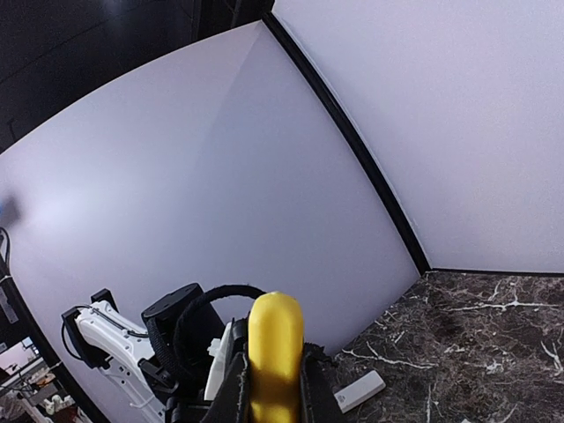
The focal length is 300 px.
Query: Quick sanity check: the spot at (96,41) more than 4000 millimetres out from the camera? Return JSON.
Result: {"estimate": false}
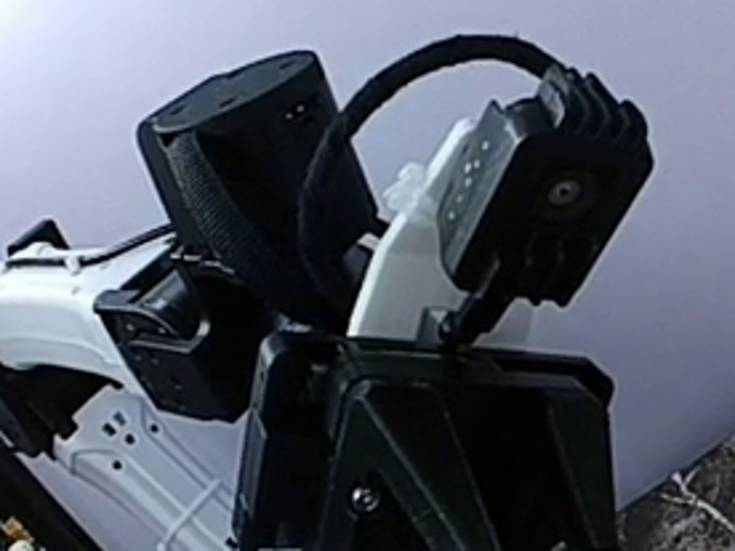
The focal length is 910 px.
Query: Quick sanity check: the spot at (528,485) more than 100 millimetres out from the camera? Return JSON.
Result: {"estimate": true}
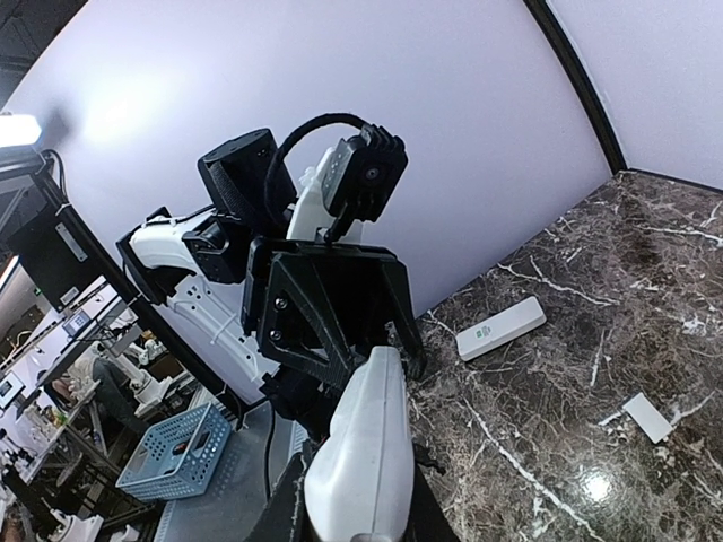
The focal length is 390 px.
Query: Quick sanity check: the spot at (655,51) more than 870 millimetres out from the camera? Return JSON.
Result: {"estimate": false}
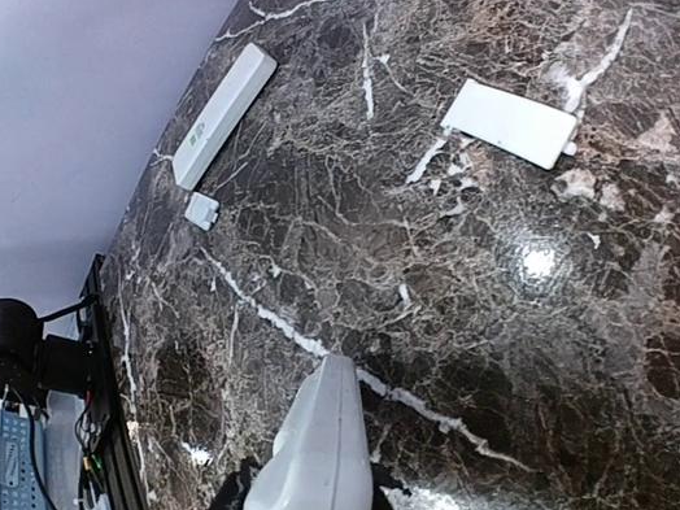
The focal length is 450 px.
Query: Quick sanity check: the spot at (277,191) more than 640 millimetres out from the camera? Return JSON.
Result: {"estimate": false}
